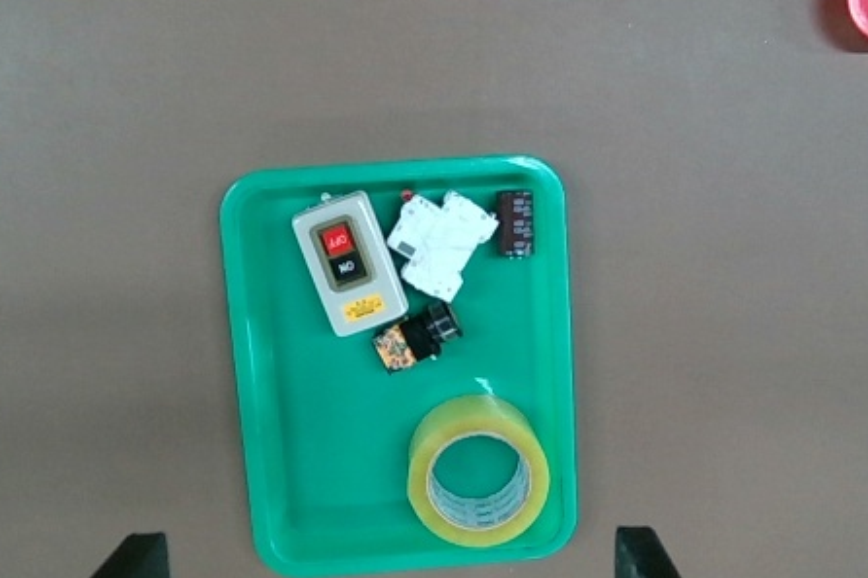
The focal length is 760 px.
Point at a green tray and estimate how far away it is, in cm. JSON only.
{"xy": [327, 421], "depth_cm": 62.4}
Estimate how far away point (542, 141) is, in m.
0.598
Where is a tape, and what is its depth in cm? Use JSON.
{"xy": [497, 518], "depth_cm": 60.9}
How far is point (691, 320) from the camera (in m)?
0.628
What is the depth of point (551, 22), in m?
0.585
